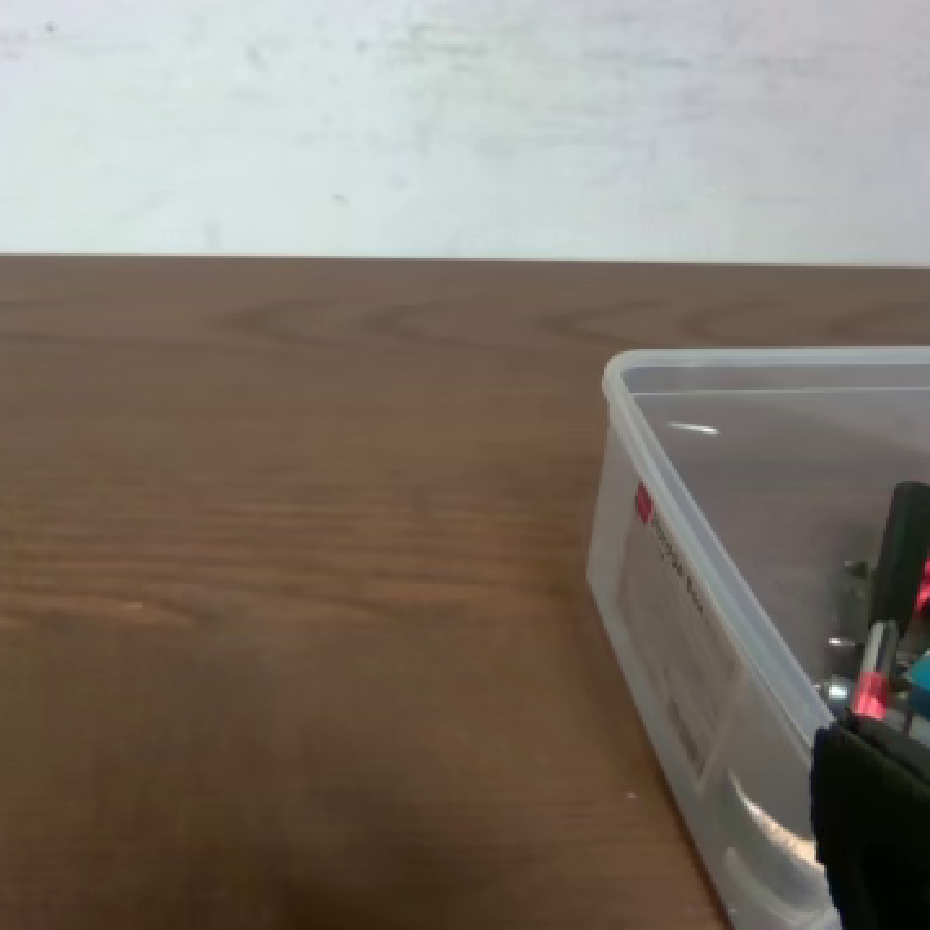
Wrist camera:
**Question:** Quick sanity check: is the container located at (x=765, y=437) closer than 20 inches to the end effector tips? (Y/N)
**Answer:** Y

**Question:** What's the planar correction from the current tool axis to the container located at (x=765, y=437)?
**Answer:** right: 5.8 inches / down: 2.5 inches

